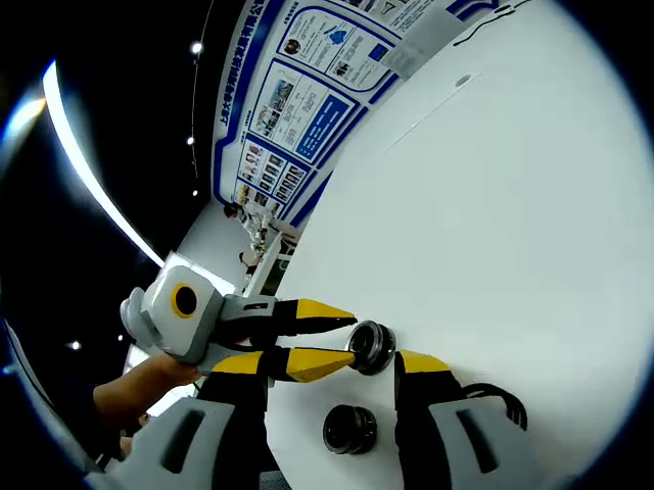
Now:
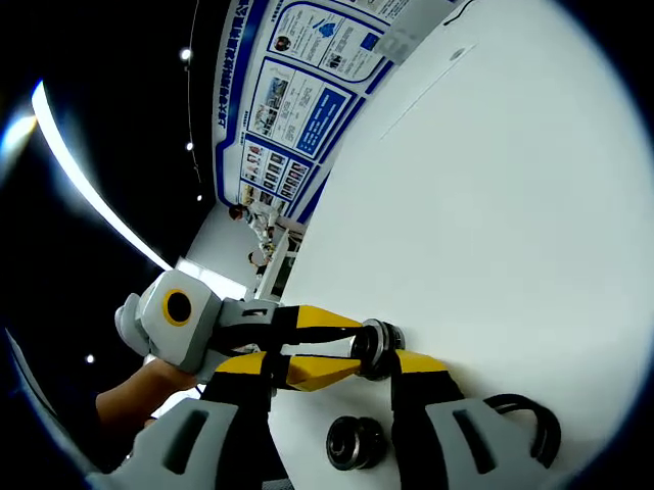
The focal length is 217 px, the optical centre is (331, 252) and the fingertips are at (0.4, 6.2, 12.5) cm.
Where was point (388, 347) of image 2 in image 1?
[382, 346]
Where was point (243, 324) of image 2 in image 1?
[245, 317]
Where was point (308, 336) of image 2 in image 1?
[305, 327]
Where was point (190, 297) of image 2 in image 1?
[196, 292]
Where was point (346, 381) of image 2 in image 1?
[341, 372]
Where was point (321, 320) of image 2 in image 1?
[318, 311]
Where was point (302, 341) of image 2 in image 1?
[300, 332]
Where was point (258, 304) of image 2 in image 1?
[258, 299]
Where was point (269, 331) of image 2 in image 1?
[269, 323]
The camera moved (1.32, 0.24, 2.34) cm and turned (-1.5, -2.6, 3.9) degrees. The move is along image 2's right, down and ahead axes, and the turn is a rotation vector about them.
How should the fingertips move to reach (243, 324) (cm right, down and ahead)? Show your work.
Same point in image 1: (245, 317)
Lens distortion: too large to triangulate
Depth by eye ≈ 15.6 cm
Right of the camera ≈ -7.0 cm
Down from the camera ≈ 5.7 cm
From the fingertips = (right, down, depth) − fingertips = (-7.0, 5.7, 15.6) − (0.4, 6.2, 12.5) = (-7.4, -0.5, 3.1) cm
Between the fingers? no
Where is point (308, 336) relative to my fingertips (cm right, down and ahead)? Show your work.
Same point in image 1: (305, 327)
Lens distortion: too large to triangulate
Depth by eye ≈ 14.9 cm
Right of the camera ≈ -1.7 cm
Down from the camera ≈ 6.1 cm
From the fingertips = (right, down, depth) − fingertips = (-1.7, 6.1, 14.9) − (0.4, 6.2, 12.5) = (-2.1, -0.1, 2.4) cm
Between the fingers? no
